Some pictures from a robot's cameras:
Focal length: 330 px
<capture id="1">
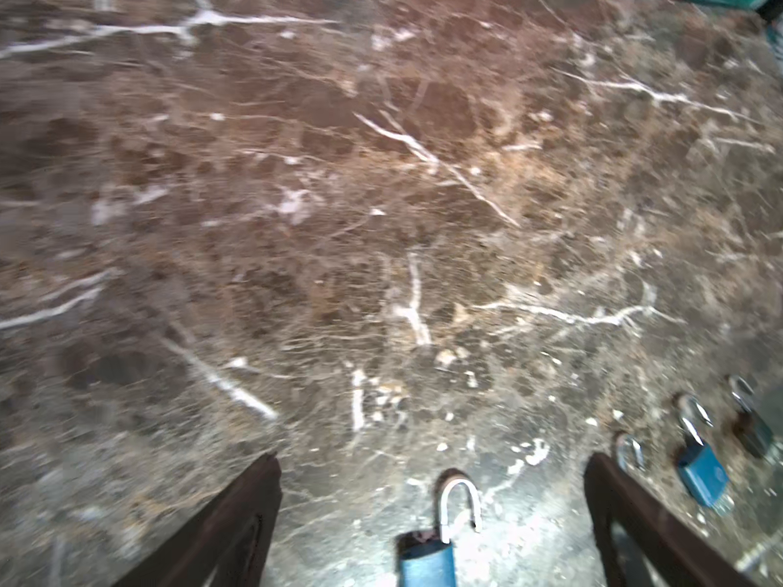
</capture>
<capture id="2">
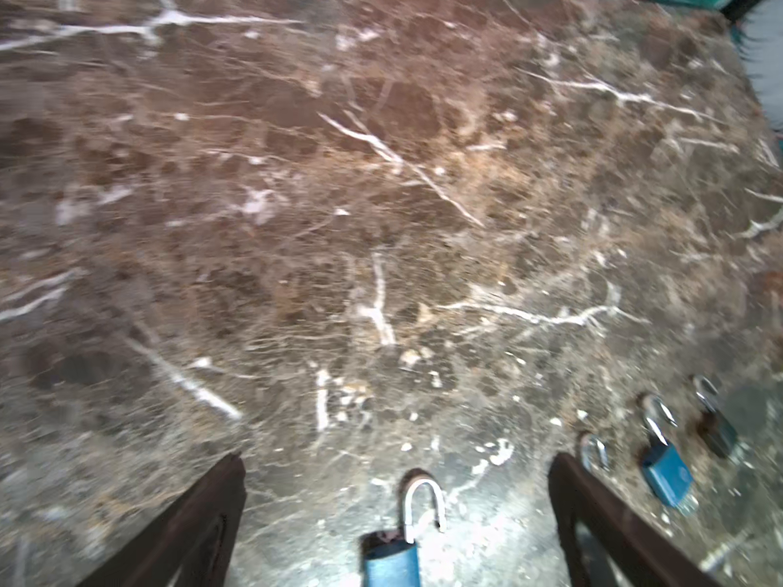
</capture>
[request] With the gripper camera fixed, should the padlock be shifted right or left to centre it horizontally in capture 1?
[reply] left
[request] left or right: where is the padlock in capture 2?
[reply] right
